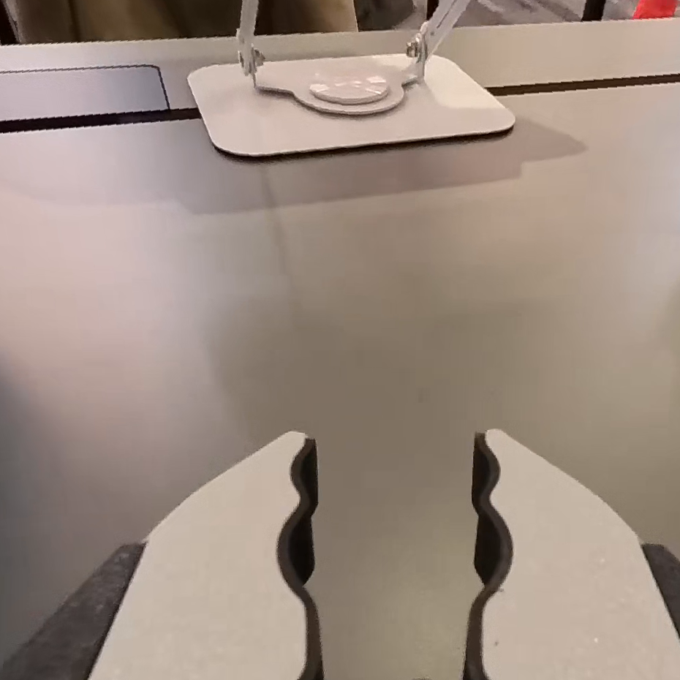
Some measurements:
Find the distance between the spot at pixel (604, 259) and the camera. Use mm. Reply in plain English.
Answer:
344mm or so.
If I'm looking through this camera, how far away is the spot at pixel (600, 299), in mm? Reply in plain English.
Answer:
About 313mm from the camera.
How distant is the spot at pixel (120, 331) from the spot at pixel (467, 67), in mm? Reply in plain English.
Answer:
Close to 429mm.
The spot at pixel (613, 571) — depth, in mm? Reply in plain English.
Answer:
78mm or so.
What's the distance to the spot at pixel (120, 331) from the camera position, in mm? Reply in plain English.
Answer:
Around 295mm.
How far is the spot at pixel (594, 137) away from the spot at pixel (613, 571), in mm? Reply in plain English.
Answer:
464mm or so.
